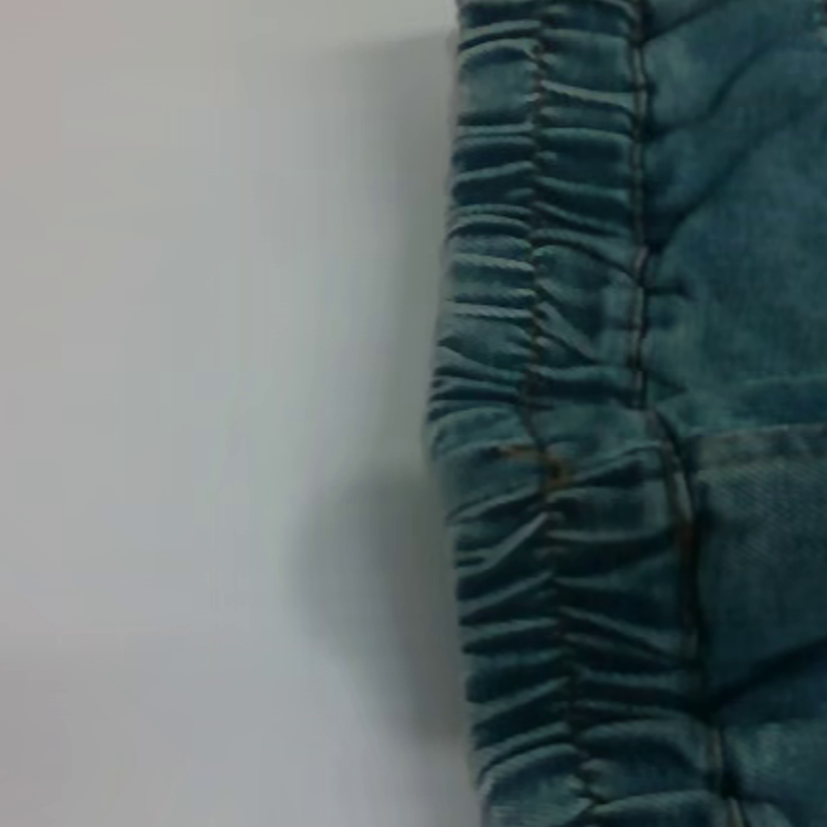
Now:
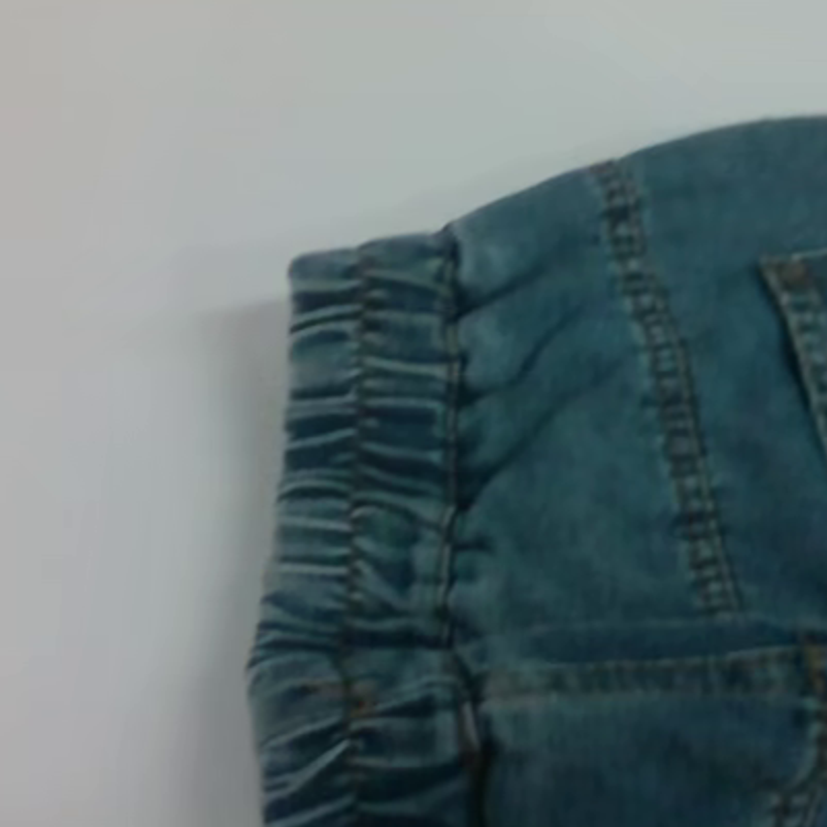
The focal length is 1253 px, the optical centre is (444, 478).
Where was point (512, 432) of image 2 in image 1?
[705, 170]
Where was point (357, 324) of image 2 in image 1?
[535, 43]
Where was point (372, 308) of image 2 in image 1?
[551, 26]
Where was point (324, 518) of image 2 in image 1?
[503, 257]
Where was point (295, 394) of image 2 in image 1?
[466, 121]
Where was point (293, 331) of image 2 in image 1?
[463, 49]
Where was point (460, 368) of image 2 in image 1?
[647, 98]
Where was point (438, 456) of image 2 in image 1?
[624, 195]
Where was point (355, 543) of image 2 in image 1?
[538, 284]
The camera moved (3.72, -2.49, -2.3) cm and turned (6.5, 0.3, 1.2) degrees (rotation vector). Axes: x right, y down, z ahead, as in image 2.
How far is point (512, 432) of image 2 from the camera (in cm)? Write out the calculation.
Same point in image 1: (705, 170)
Lens distortion: small
With the camera's turn undone = (705, 170) rotated by (-6.5, -0.3, -1.2) degrees = (688, 312)
Disparity in x = 688 − 512 = 176 px
Pixels from centre = 688 − 444 = 244 px
Depth = (focal length × move right − pixels from centre × move ahead) / disparity = (1253 × 3.72 − 244 × (-2.3)) / 176 = (4661.16 − (-561.2)) / 176 = 5222.36 / 176 = 29.7 cm
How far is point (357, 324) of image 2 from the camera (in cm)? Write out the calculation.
Same point in image 1: (535, 43)
Lens distortion: small
With the camera's turn undone = (535, 43) rotated by (-6.5, -0.3, -1.2) degrees = (518, 195)
Disparity in x = 518 − 357 = 161 px
Pixels from centre = 518 − 444 = 74 px
Depth = (focal length × move right − pixels from centre × move ahead) / disparity = (1253 × 3.72 − 74 × (-2.3)) / 161 = (4661.16 − (-170.2)) / 161 = 4831.36 / 161 = 30.0 cm
